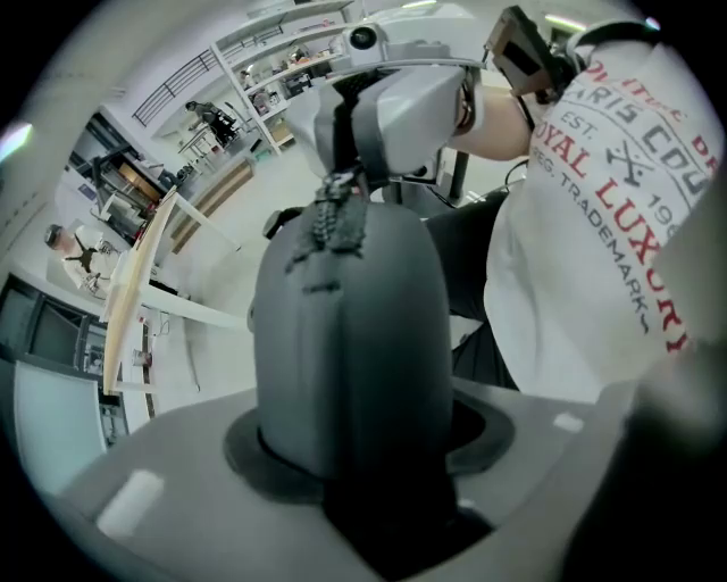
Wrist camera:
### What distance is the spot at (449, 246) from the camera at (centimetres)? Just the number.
33.3

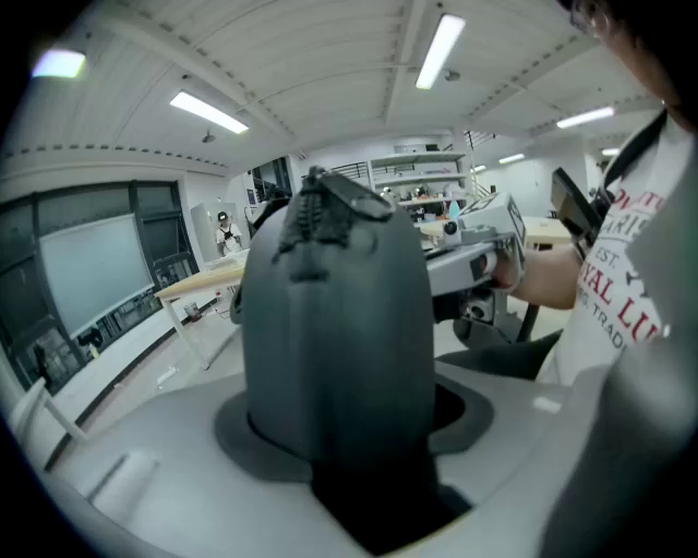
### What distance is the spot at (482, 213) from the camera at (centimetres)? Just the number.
12.6

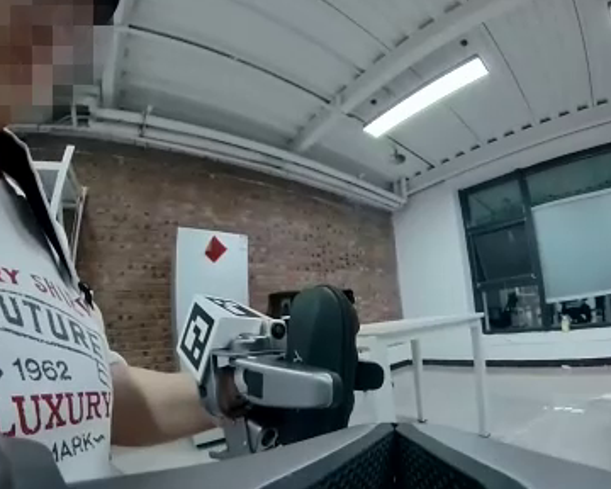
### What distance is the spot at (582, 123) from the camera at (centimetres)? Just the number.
164.9

